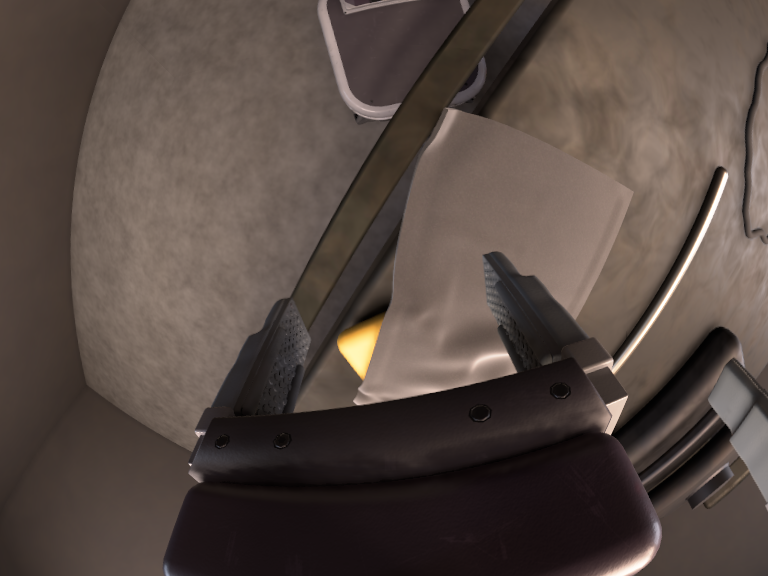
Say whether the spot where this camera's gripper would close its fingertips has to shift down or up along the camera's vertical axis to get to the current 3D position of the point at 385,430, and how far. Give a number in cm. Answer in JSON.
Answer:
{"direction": "down", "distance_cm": 2.3}

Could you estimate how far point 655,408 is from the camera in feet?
1.289

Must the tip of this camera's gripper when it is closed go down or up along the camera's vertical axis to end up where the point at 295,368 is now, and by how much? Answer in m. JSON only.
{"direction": "down", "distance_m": 0.031}

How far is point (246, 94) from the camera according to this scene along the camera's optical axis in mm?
869

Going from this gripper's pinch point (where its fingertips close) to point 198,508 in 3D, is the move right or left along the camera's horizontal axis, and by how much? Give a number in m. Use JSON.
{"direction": "left", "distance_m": 0.042}

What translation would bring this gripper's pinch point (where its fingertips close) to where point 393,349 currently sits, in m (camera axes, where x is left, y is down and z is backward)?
(-0.006, 0.055, -0.148)

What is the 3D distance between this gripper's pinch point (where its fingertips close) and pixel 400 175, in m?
0.144

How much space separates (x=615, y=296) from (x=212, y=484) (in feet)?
1.403

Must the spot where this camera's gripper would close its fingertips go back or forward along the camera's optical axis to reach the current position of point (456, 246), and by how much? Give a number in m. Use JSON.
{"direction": "forward", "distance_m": 0.134}

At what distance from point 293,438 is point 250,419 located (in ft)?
0.051

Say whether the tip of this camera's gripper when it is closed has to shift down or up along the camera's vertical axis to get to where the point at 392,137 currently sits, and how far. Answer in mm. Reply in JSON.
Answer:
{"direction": "up", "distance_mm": 131}

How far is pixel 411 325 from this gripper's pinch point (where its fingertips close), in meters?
0.138

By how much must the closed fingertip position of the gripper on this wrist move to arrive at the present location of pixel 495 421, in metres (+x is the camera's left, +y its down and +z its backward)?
(-0.018, 0.020, 0.100)

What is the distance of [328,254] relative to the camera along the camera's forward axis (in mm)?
287

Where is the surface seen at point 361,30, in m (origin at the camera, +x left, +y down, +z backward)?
(0.057, -0.657, -0.600)

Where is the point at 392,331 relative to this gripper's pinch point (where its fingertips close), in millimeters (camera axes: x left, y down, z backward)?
(-5, 35, -136)

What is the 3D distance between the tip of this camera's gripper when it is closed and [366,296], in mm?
169

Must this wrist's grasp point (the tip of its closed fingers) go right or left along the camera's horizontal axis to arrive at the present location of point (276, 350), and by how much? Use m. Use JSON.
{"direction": "left", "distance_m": 0.046}

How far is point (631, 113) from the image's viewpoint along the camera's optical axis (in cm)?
21.7

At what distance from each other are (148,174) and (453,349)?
4.475 feet
